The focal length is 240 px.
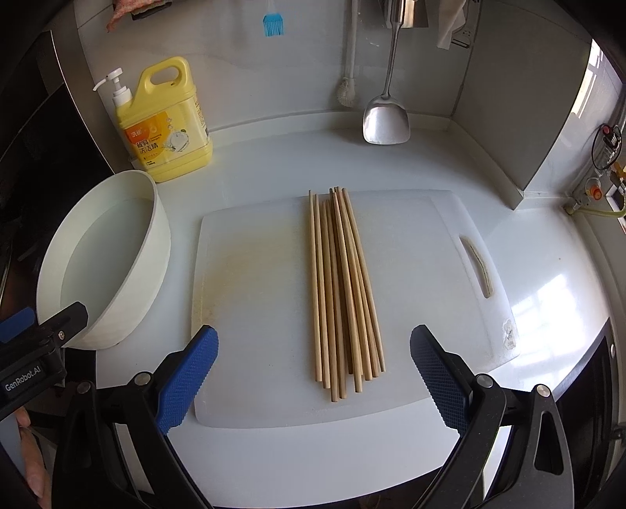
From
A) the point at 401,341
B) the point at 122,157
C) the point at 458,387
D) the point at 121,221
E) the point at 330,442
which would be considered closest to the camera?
the point at 458,387

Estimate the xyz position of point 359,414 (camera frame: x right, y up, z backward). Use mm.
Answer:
(43, -139, -194)

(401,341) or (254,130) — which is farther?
(254,130)

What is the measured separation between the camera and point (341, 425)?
192 millimetres

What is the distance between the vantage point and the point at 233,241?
11.35 inches

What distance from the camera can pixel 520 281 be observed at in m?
0.266

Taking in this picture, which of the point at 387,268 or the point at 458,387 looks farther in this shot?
the point at 387,268

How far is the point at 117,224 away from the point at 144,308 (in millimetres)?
182

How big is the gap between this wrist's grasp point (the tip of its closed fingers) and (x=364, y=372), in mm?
112

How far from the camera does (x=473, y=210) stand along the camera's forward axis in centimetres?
32.9

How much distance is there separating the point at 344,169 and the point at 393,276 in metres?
0.202

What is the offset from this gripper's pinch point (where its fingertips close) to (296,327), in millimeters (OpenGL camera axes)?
(-19, -24, -107)

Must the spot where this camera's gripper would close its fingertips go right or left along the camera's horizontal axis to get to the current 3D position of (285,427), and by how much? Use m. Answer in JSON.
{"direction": "left", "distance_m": 0.029}

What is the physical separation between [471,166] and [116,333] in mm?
658

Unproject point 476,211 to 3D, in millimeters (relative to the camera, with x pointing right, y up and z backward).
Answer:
(270, 93, -328)

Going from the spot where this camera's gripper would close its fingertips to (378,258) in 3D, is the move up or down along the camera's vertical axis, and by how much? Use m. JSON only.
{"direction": "up", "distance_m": 0.047}

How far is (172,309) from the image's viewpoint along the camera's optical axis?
0.256m

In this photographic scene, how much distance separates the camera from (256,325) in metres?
0.238

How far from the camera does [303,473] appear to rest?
16.9cm

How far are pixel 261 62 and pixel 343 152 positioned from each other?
0.226 m

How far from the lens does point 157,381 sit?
64 mm

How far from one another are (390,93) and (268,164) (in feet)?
0.972

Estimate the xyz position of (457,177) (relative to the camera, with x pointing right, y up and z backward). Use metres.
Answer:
(0.266, 0.167, -0.369)

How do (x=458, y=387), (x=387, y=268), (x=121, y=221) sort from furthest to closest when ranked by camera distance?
(x=121, y=221)
(x=387, y=268)
(x=458, y=387)

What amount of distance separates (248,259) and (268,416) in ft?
0.572

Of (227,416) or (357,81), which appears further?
(357,81)

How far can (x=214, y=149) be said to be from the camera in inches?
16.17
